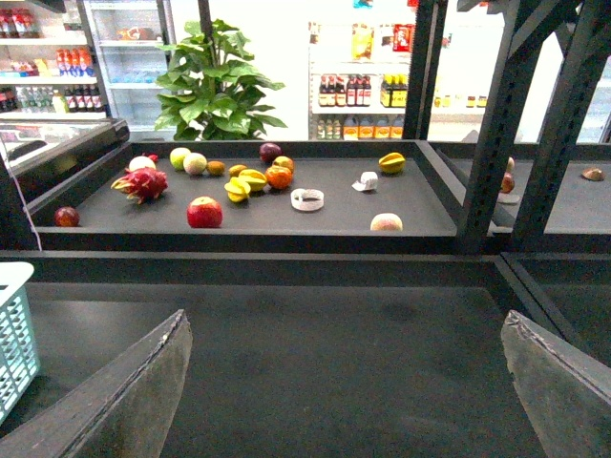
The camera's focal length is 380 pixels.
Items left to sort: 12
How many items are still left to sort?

There are 12 items left to sort.

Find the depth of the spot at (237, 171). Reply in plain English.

The distance from the camera to the spot at (237, 171) is 131.1 cm.

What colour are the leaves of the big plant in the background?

Green

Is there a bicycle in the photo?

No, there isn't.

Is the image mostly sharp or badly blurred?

Mostly sharp

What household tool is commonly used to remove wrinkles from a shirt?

An iron

